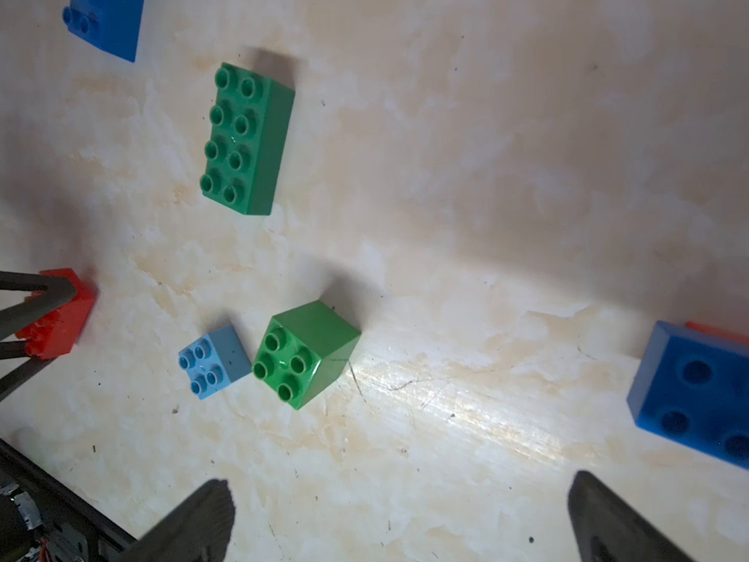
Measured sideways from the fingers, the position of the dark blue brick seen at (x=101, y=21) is 171 mm left.
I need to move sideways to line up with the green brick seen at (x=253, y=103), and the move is 74 mm left.
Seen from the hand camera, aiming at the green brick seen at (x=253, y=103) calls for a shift up.
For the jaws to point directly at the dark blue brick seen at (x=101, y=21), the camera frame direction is up.
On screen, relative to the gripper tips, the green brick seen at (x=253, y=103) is higher.
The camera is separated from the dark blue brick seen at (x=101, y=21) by 197 mm.
